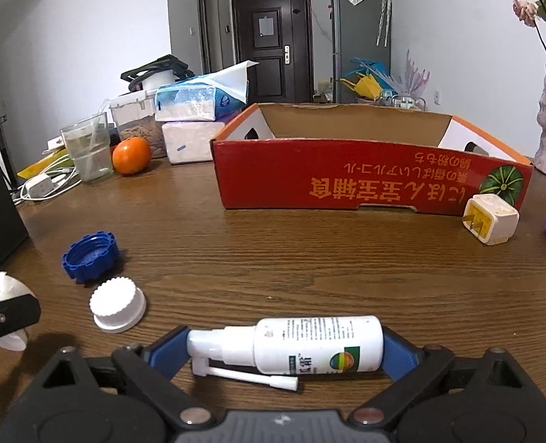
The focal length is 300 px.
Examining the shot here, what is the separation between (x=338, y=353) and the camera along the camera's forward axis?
0.119 m

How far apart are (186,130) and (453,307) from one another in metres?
0.382

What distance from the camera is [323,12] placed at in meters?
3.502

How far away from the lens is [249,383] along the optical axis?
0.131 meters

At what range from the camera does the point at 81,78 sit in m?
2.254

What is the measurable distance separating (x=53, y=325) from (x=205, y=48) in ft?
12.152

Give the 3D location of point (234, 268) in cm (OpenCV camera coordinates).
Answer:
(-2.8, 3.4, 21.0)

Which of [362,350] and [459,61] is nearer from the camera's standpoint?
[362,350]

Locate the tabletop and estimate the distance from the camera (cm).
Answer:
(282,259), 21.5 cm

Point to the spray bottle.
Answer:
(301,350)

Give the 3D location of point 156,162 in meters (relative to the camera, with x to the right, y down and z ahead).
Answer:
(-0.189, -0.101, 0.453)

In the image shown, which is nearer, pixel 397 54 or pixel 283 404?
pixel 283 404

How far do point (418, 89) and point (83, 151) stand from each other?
2.094 meters

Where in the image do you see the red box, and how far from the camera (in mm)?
(362, 180), 250 mm

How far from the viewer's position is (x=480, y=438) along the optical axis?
0.034 metres

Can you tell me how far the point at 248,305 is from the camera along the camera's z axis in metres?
0.178

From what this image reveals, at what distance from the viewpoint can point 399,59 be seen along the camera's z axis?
2.127 meters

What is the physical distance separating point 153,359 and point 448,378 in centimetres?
9.9

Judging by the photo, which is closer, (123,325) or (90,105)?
(123,325)

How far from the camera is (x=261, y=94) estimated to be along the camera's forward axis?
430.0cm
